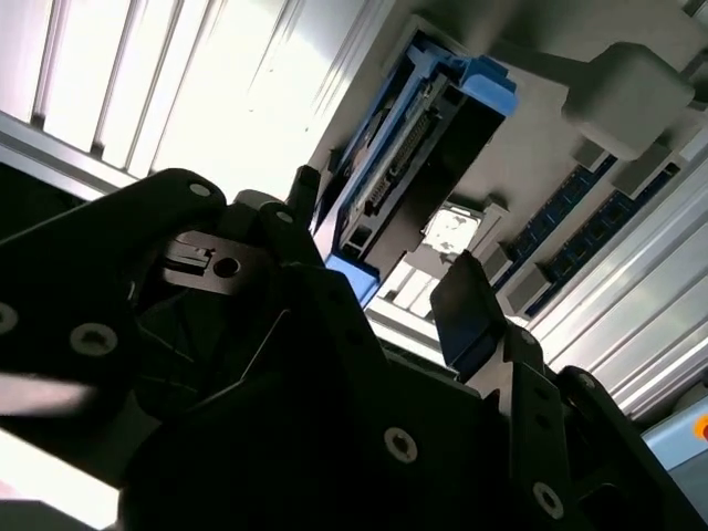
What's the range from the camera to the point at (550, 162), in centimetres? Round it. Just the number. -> 29
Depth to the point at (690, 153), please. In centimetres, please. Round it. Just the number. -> 29
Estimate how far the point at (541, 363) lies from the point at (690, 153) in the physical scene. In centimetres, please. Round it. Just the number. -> 27
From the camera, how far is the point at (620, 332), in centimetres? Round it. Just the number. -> 37
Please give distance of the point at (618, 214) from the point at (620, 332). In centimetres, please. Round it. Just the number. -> 13
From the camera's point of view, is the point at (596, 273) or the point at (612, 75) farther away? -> point at (596, 273)
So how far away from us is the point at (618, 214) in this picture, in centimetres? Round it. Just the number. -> 29
